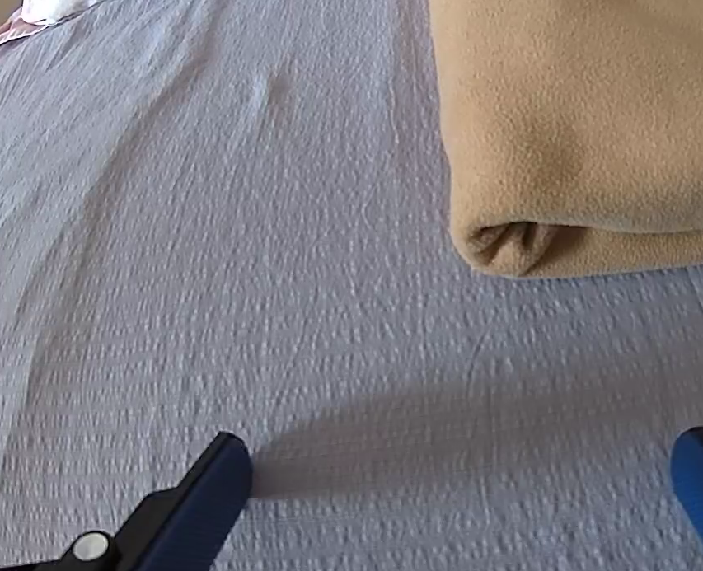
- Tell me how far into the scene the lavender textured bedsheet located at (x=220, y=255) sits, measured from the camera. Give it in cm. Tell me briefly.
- 15.9 cm.
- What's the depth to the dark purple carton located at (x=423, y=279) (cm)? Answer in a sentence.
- I don't see any dark purple carton in this image.
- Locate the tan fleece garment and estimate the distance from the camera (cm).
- (x=681, y=92), 10.4 cm
